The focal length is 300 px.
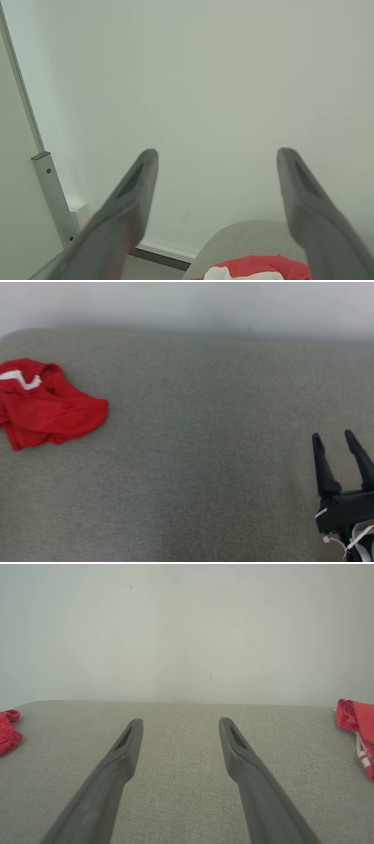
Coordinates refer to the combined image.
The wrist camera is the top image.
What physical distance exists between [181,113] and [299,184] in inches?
23.96

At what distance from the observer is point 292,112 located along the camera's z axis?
568mm

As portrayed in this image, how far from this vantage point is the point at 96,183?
2.988 feet

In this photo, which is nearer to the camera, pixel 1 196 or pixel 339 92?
pixel 339 92

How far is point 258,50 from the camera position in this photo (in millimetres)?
569

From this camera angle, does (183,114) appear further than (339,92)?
Yes

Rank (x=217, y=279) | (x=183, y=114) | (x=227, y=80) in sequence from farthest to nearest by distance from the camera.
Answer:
(x=183, y=114) → (x=227, y=80) → (x=217, y=279)

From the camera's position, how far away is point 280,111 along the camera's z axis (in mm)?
580

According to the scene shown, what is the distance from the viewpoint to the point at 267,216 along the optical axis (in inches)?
25.94

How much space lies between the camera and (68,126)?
0.894 meters

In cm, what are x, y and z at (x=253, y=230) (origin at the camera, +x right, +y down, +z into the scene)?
(12.1, 16.4, 52.6)

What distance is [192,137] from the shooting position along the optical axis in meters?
0.697

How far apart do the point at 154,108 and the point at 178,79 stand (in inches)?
3.94

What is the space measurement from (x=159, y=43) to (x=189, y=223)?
0.452 metres

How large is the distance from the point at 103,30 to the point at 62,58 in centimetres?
16.7

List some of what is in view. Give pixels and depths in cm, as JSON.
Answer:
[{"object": "metal post", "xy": [52, 190], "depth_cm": 88.2}]

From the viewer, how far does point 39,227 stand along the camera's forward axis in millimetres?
865

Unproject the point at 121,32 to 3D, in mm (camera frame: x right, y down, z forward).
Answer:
(-148, -250, 711)
